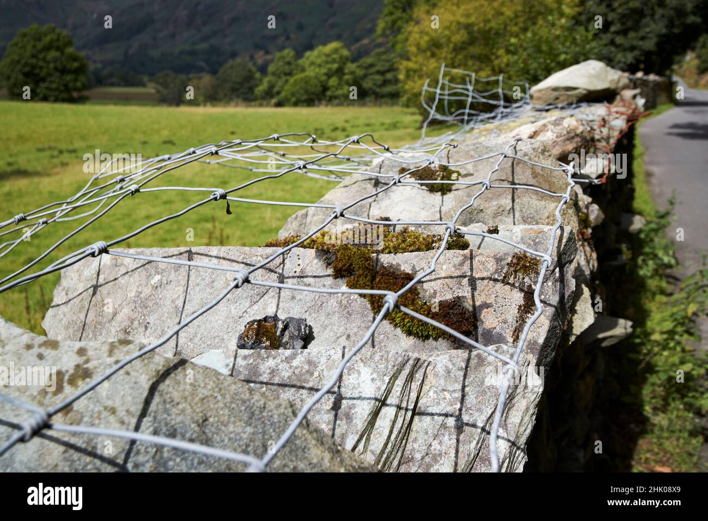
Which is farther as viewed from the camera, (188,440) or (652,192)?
(652,192)

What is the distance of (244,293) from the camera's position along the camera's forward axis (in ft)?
7.74

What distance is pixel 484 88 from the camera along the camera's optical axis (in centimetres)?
1956

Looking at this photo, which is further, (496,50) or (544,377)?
(496,50)

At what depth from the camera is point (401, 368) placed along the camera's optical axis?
73.1 inches

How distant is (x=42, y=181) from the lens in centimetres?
1314

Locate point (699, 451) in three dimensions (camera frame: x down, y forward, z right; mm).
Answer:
(1816, 4555, 3288)

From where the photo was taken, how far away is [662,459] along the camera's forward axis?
15.2 feet

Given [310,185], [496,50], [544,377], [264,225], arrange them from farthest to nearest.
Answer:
1. [496,50]
2. [310,185]
3. [264,225]
4. [544,377]

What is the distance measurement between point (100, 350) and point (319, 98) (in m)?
65.1

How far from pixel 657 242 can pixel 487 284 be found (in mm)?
7092

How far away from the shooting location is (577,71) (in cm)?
752

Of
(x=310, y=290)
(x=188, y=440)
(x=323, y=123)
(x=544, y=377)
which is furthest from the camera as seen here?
(x=323, y=123)

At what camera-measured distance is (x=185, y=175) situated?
12594 mm

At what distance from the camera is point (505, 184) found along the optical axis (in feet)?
9.97

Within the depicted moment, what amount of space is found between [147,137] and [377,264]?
23766mm

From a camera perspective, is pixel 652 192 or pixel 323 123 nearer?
pixel 652 192

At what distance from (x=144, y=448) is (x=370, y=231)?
184 cm

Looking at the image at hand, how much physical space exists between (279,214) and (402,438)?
22.5ft

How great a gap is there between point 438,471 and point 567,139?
12.0ft

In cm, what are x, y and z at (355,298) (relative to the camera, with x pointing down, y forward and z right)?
(18, 227, 1)

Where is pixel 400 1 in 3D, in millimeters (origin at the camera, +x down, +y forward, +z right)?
(-20733, 38406, 3692)
